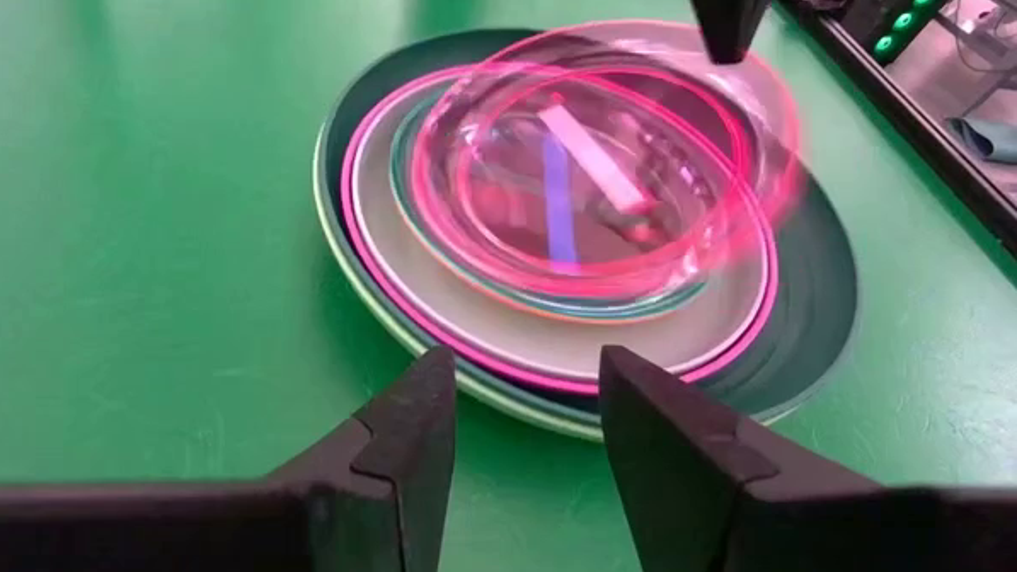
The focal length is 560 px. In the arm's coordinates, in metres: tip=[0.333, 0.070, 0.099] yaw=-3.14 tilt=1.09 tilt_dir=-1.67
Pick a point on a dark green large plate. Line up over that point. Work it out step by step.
Dark green large plate: at (813, 307)
Spot straight below the gripper: (445, 541)
Error right in the picture ~ 0.145 m
Error up in the picture ~ 0.089 m
Picture right, in the arm's axes = (cos(yaw), sin(yaw)) = (cos(-3.14), sin(-3.14)) = (-1.000, -0.002)
Picture up, in the arm's axes = (-sin(yaw), cos(yaw)) = (0.002, -1.000)
Move = error right * picture right + error up * picture up = 0.145 * (-1.000, -0.002) + 0.089 * (0.002, -1.000) = (-0.145, -0.089) m
Goal = tip + move = (0.333, 0.070) + (-0.145, -0.089) = (0.188, -0.019) m
Distance to move = sqrt((-0.145)**2 + (-0.089)**2) = 0.170 m
Lined up already (within 0.02 m)? 0.170 >= 0.02, so no
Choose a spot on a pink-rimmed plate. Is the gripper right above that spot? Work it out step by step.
Pink-rimmed plate: at (373, 205)
Spot straight below the gripper: (445, 541)
Error right in the picture ~ -0.040 m
Error up in the picture ~ 0.115 m
Picture right, in the arm's axes = (cos(yaw), sin(yaw)) = (cos(-3.14), sin(-3.14)) = (-1.000, -0.002)
Picture up, in the arm's axes = (-sin(yaw), cos(yaw)) = (0.002, -1.000)
Move = error right * picture right + error up * picture up = -0.040 * (-1.000, -0.002) + 0.115 * (0.002, -1.000) = (0.040, -0.115) m
Goal = tip + move = (0.333, 0.070) + (0.040, -0.115) = (0.373, -0.045) m
Distance to move = sqrt(0.040**2 + (-0.115)**2) = 0.122 m
Lined up (within 0.02 m)? 0.122 >= 0.02, so no
